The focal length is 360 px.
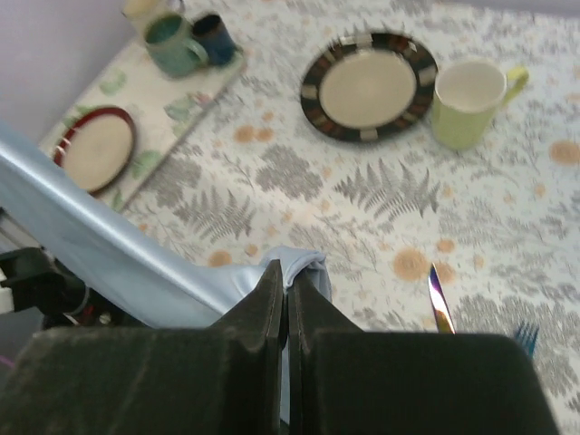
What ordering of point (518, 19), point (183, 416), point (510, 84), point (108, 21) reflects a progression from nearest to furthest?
point (183, 416) → point (510, 84) → point (518, 19) → point (108, 21)

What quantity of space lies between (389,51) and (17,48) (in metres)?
0.695

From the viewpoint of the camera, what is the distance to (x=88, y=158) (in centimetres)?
72.2

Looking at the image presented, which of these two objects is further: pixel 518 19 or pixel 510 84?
pixel 518 19

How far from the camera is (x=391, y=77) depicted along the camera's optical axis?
23.32 inches

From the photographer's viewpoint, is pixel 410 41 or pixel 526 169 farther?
pixel 410 41

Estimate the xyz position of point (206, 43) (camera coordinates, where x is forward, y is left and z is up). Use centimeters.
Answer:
(65.6, 15.6, 33.1)

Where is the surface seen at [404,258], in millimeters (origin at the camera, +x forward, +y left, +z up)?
(496, -159, -52)

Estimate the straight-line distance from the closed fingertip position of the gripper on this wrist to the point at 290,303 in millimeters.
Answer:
53

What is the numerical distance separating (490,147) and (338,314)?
530 mm

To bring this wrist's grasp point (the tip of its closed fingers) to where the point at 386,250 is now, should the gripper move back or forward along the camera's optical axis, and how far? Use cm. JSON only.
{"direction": "forward", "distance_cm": 35.8}

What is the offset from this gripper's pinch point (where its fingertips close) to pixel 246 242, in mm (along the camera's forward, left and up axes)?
(422, 68, -14)

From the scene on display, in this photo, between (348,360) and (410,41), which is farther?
(410,41)

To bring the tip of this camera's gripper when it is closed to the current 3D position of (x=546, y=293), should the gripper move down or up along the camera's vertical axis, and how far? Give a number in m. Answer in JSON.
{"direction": "down", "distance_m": 0.070}

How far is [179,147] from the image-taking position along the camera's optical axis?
2.229 ft

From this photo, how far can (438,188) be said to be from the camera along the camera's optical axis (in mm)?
516

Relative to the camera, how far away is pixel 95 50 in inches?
31.04

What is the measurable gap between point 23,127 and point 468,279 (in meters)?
0.880

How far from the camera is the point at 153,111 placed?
723 millimetres

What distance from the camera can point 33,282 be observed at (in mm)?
500

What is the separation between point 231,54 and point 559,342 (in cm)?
70.6

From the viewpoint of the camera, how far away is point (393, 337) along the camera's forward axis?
1.32 inches

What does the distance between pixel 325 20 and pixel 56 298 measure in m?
0.683

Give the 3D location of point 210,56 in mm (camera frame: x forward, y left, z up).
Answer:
(685, 154, 319)

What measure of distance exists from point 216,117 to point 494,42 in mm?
495

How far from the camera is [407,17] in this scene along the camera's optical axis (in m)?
0.639

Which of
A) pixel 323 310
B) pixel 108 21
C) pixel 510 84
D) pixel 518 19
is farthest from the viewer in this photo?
pixel 108 21
